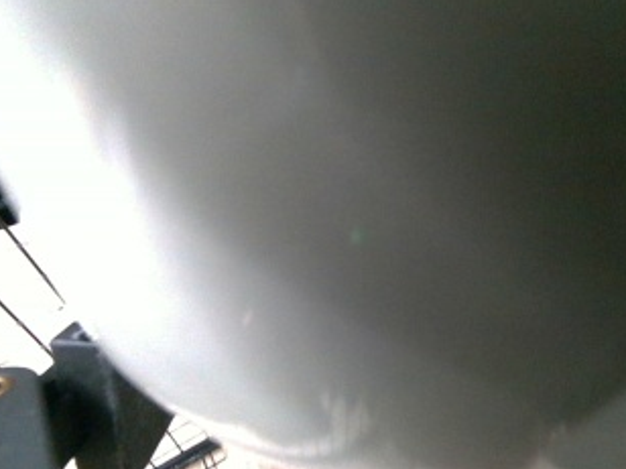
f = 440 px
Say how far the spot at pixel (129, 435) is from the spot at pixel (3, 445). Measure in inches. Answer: Between the spot at pixel (129, 435) and the spot at pixel (3, 445), the distance is 0.8 in.
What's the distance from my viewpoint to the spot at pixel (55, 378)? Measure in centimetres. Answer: In camera coordinates, the spot at pixel (55, 378) has a depth of 7.0 cm.
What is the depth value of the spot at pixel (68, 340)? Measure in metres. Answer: The spot at pixel (68, 340) lies at roughly 0.069 m from the camera.
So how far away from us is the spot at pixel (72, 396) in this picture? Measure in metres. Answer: The spot at pixel (72, 396) is at a depth of 0.070 m.
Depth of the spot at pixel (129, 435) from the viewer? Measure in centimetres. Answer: The estimated depth of the spot at pixel (129, 435) from the camera is 7.3 cm.
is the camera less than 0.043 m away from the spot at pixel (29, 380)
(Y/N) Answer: N
